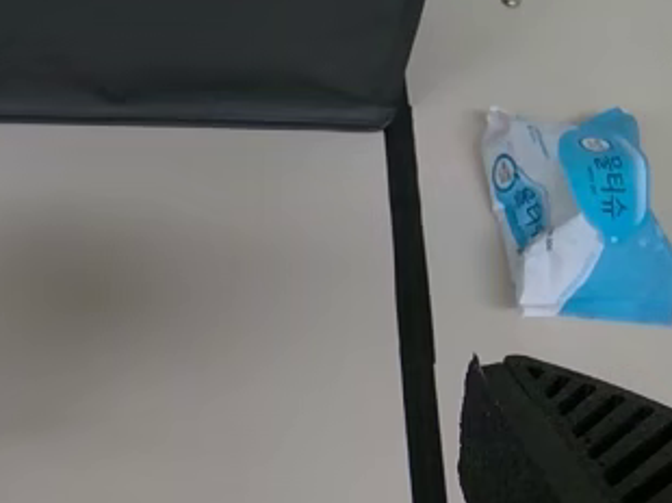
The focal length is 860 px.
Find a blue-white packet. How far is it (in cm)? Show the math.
Pixel: (588, 252)
Opposite edges: (503, 238), (648, 200)
Span in the image = √((648 − 503)² + (238 − 200)²) = 150 px
Physical span ≈ 7.8 cm
Distance = focal length × physical span ÷ span in the image = 860 × 7.8 ÷ 150 = 44.7 cm
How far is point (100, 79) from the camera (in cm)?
51.3
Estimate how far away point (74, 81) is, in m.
0.516
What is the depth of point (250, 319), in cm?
48.3
